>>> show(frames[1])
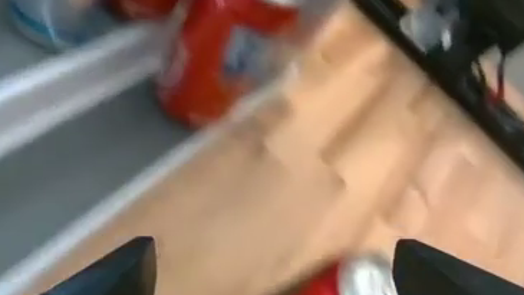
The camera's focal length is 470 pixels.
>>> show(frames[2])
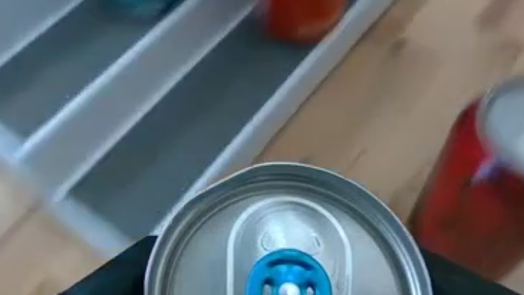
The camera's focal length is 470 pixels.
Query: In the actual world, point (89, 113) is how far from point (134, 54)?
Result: 4.8 cm
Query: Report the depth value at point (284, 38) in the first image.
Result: 29.7 cm
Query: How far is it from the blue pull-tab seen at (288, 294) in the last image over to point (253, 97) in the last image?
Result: 25.2 cm
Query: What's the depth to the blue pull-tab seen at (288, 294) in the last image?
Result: 7.7 cm
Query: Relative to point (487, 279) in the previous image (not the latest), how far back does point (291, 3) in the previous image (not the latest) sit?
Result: 19.3 cm
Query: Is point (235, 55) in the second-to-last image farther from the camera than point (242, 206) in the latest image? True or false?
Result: true
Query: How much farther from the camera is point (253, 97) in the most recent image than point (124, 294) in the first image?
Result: 24.2 cm
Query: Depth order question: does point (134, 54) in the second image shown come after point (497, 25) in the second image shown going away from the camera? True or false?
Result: false
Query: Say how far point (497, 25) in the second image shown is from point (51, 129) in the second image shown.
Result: 36.2 cm
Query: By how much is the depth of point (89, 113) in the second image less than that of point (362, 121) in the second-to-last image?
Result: 24.8 cm
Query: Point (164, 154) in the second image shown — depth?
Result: 29.8 cm
